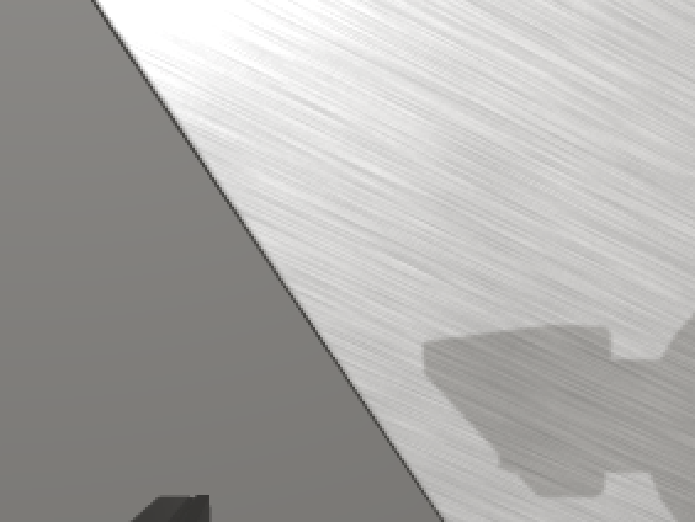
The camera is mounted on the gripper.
pixel (134, 491) z-depth = 0.185 metres
pixel (134, 491) distance from pixel (417, 114) = 0.090 metres
depth to pixel (425, 200) = 0.156 metres
pixel (94, 82) / pixel (464, 289) distance = 0.070 metres
distance camera to pixel (94, 82) = 0.154 metres
distance from camera to pixel (464, 289) = 0.162 metres
